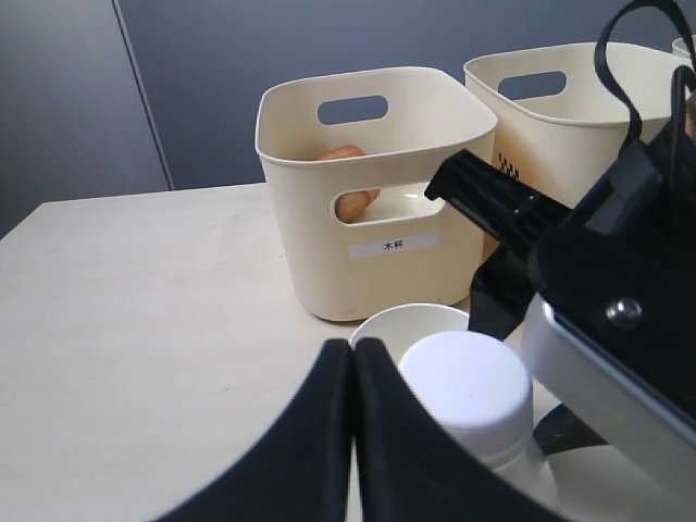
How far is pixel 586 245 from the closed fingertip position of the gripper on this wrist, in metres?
0.07

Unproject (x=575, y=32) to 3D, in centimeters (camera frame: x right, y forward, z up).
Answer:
(41.1, 96.8, 36.7)

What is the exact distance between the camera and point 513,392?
20.2 cm

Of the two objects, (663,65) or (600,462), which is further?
(663,65)

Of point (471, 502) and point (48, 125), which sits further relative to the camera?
point (48, 125)

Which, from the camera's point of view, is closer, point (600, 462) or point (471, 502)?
point (471, 502)

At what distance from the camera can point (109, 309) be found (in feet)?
1.67

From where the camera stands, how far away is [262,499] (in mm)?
62

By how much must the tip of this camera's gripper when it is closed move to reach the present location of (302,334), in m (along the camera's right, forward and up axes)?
(-0.038, 0.329, -0.050)

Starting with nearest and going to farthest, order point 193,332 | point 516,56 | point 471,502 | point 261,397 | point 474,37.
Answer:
point 471,502, point 261,397, point 193,332, point 516,56, point 474,37

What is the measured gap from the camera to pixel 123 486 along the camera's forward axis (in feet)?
1.10

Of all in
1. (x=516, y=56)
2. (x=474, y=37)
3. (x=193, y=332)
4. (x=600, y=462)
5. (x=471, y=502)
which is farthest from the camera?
(x=474, y=37)

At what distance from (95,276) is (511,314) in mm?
460

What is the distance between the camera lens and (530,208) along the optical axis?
0.23 m

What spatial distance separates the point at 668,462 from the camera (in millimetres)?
115

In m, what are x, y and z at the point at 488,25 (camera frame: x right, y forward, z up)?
(0.256, 0.967, 0.379)

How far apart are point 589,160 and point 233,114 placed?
30.59 inches

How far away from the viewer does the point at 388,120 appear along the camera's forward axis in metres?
0.62

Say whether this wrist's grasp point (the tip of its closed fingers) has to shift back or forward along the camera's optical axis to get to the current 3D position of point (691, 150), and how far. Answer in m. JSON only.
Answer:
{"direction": "forward", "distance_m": 0.062}

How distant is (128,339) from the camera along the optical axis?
46.6 centimetres

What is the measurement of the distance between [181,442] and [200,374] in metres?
0.06

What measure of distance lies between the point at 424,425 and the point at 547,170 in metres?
0.40

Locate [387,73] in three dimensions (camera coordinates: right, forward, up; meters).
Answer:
(0.047, 0.603, 0.184)

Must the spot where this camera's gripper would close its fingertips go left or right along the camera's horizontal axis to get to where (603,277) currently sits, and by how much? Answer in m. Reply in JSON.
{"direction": "right", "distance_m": 0.061}

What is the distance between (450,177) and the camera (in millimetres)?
252

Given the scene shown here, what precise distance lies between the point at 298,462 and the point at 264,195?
2.107ft

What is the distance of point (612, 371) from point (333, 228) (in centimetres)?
29.7
